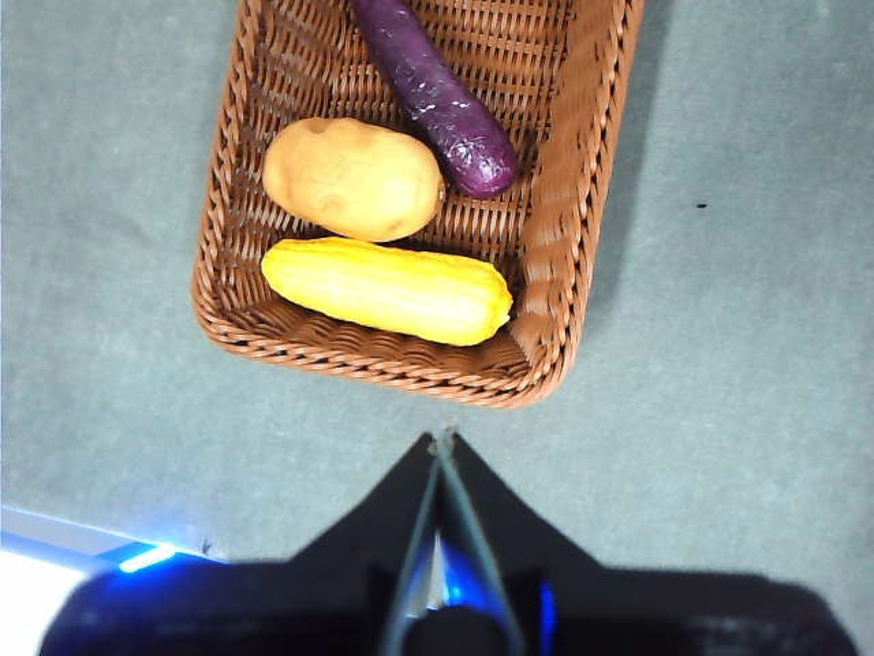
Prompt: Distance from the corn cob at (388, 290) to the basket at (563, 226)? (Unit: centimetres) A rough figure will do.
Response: 9

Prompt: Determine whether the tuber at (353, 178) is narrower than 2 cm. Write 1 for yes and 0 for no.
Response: 0

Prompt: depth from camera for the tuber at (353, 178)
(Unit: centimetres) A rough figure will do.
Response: 29

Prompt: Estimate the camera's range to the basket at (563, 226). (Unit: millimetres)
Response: 298

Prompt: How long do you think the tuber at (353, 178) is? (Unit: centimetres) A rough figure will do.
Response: 9

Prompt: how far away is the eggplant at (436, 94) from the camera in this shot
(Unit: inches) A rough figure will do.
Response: 12

